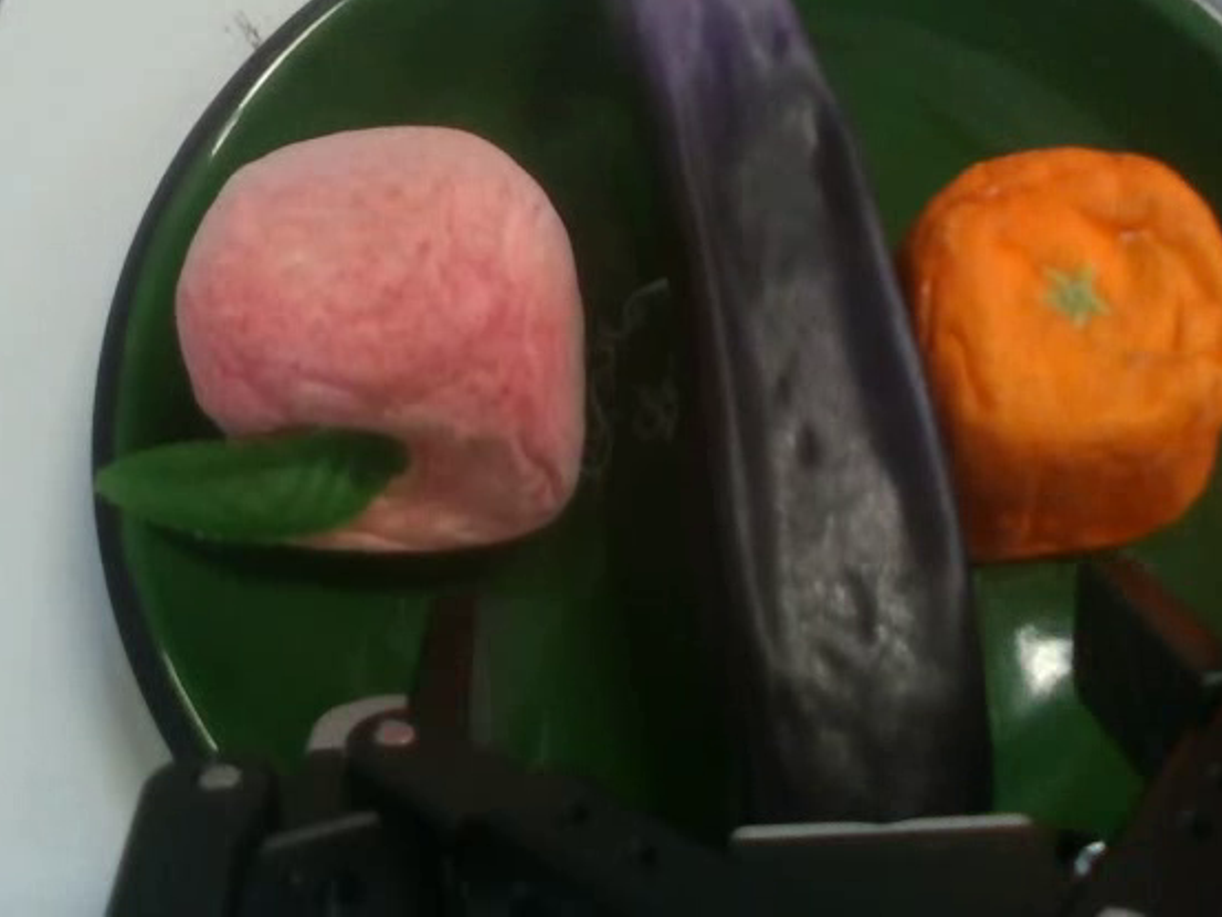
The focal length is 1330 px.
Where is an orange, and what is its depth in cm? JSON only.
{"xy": [1068, 270], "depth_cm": 20.5}
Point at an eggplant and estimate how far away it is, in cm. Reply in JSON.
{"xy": [831, 564], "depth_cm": 19.5}
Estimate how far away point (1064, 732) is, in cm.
22.3
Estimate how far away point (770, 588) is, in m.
0.195
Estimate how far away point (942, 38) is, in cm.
26.8
